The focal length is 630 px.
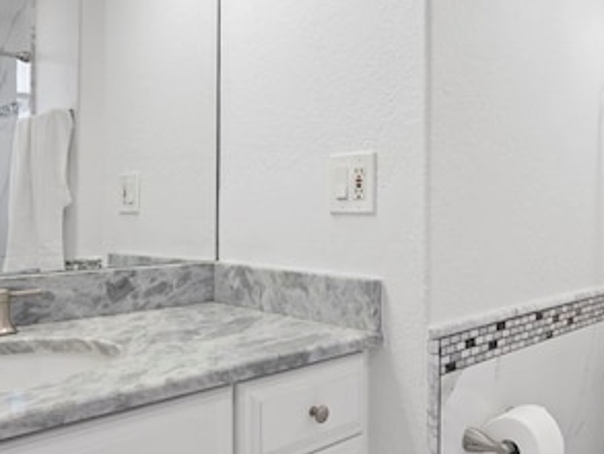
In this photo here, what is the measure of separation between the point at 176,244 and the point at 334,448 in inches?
27.2

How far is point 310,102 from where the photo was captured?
134 cm

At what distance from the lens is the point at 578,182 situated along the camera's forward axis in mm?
1566

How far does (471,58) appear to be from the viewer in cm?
122

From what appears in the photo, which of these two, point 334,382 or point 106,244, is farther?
point 106,244

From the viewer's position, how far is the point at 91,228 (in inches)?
59.7

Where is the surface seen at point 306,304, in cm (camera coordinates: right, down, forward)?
(1, 16, 132)

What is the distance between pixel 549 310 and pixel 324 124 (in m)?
0.68

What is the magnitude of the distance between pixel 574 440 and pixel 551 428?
17.2 inches

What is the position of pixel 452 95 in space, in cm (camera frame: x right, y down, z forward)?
(29, -25, 118)

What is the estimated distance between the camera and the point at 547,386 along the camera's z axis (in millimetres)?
1407

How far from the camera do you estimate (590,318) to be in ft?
5.23

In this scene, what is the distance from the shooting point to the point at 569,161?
5.02 feet

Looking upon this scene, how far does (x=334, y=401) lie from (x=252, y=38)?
0.86 meters

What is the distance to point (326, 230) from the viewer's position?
4.26 feet

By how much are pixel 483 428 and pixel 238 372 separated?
0.55 metres

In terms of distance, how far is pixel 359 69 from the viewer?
1.23 metres

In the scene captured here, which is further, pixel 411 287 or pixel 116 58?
pixel 116 58

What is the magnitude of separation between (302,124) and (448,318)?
1.69 feet

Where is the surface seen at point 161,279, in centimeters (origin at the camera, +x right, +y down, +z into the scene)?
(-32, 12, 152)
